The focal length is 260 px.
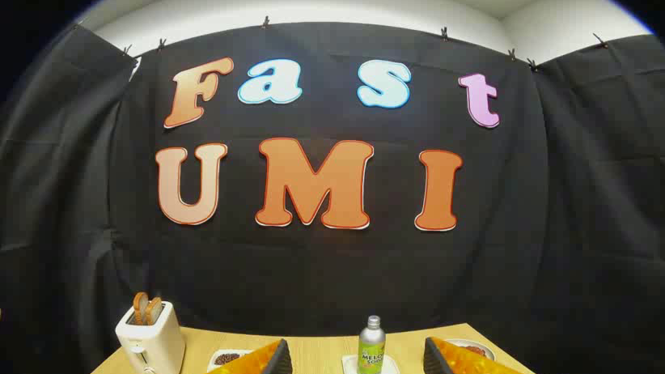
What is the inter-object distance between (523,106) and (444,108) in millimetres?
422

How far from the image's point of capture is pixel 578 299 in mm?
600

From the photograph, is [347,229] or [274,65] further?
[274,65]

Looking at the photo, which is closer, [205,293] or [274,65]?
[205,293]

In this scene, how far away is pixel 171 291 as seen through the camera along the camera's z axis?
2.608 ft

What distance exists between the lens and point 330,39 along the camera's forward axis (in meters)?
0.92

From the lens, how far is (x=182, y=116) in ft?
2.88

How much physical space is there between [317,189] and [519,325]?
1.04 meters

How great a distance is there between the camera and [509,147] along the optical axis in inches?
34.14

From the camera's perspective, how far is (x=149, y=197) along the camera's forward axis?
0.84 metres

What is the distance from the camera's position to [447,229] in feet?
2.68

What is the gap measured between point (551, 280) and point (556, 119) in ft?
2.67

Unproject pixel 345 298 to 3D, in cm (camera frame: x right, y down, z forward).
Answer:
(3.9, 40.7, 78.1)

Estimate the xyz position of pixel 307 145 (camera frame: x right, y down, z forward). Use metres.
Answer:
(-0.083, -0.156, 0.849)

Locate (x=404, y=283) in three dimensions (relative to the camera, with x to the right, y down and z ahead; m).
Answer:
(0.234, 0.358, 0.790)

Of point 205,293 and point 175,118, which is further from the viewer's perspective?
point 175,118

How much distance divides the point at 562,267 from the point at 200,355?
1.33 metres

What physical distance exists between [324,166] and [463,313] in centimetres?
78.0

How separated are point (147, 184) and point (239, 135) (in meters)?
0.43

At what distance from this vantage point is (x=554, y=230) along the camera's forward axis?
0.80 m

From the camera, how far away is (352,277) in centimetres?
79.2
